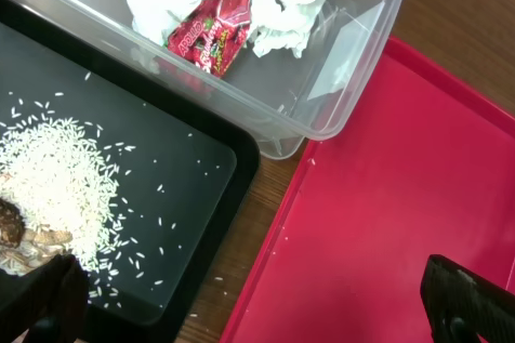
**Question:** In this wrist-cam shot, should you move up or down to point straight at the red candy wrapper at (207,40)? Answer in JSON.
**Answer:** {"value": "up"}

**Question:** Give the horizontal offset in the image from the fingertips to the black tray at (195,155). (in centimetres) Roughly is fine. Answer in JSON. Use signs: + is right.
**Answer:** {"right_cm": -5}

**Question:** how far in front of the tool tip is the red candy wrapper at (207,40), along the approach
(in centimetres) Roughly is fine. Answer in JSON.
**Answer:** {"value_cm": 24}

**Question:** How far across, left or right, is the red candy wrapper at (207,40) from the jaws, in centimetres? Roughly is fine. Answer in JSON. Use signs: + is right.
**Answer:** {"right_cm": -4}

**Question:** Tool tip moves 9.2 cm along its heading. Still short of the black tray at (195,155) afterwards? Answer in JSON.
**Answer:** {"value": true}

